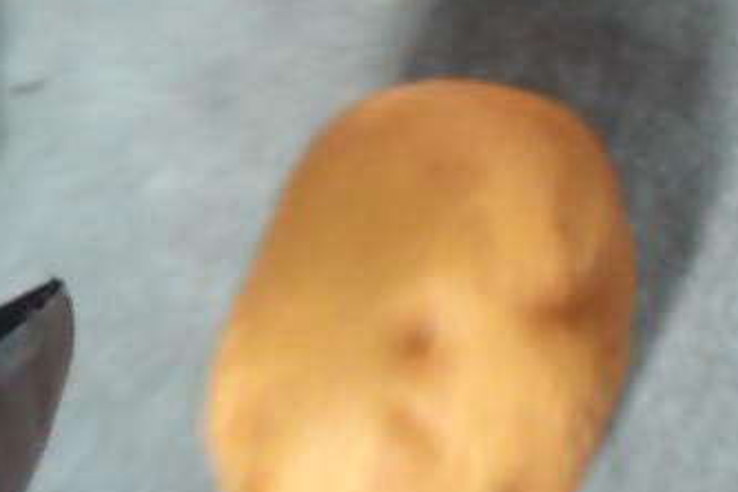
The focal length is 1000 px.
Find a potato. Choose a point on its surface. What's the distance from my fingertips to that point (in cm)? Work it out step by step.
Where the fingertips would meet: at (433, 306), depth ≈ 13.4 cm
Potato: at (424, 351), depth ≈ 13.6 cm
Forward = object depth - fingertip depth = 13.6 - 13.4 = 0.2 cm
Right of the fingertips ≈ -0.1 cm
Down from the fingertips ≈ 0.7 cm
Total distance = √(forward² + right² + down²) = √(0.2² + (-0.1)² + 0.7²) = 0.7 cm
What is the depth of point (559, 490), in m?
0.14
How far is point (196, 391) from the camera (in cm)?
21.3
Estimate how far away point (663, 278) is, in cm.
18.2
